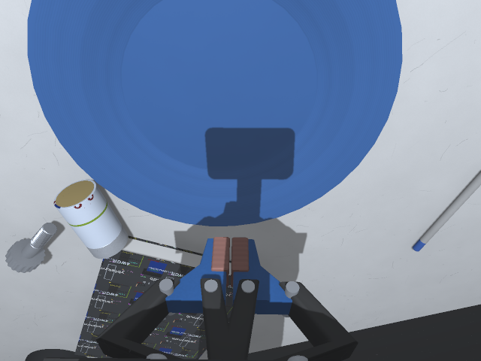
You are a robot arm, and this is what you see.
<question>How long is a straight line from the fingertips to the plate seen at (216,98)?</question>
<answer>approx 4.8 inches</answer>
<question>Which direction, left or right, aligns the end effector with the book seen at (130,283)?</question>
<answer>It's left for the book seen at (130,283).</answer>
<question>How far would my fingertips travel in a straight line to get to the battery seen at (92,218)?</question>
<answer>6.4 inches, roughly.</answer>
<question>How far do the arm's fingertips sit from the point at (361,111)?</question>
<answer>roughly 5.6 inches</answer>
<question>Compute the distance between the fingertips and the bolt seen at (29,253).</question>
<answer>It measures 9.5 inches.</answer>
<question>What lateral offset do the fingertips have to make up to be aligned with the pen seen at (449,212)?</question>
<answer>Best guess: 7.6 inches to the right.</answer>
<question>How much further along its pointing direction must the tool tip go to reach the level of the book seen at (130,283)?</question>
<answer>Looks like 3.9 inches.</answer>
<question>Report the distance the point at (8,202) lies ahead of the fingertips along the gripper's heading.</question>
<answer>Something like 4.6 inches.</answer>
